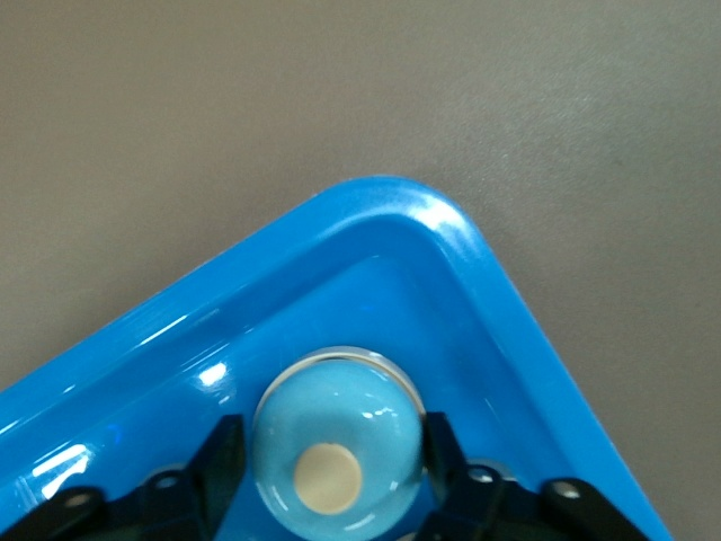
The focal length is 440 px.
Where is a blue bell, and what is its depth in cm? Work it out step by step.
Pixel: (337, 437)
Endpoints: (251, 444), (421, 444)
Span in the image = 421 − 251 = 170 px
Physical span ≈ 5.3 cm
Distance from the camera = focal length × physical span / span in the image = 440 × 5.3 / 170 = 13.7 cm
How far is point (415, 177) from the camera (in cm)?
17.1
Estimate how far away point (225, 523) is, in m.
0.17
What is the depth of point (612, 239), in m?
0.17
